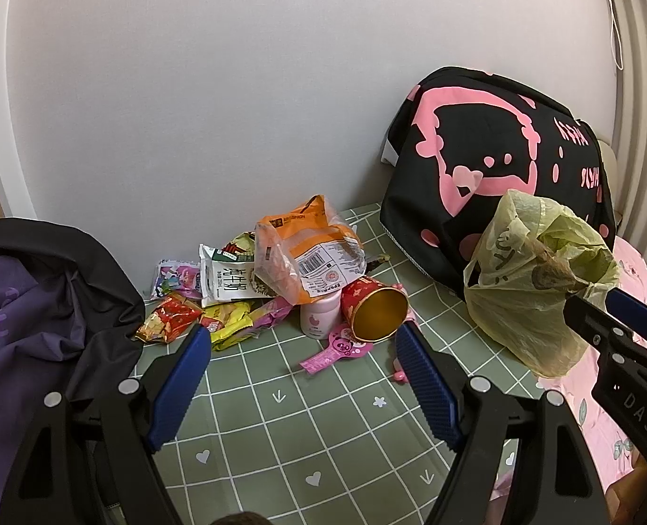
Query: how far the spot at (482, 217) from the pink wrapper near (333, 349)
Report lengths in mm.
Result: About 338mm, straight-line.
Query: I'd like the distance from the camera to the orange bag near (305, 250). Report lengths in mm.
Result: It's roughly 343mm from the lens.
Query: More than 800mm between the camera and the pink wrapper near (333, 349)? True or false?
Result: false
Query: Compute the depth of the green checked sheet near (285, 430) in camera coordinates. Report lengths in mm.
Result: Approximately 263mm.
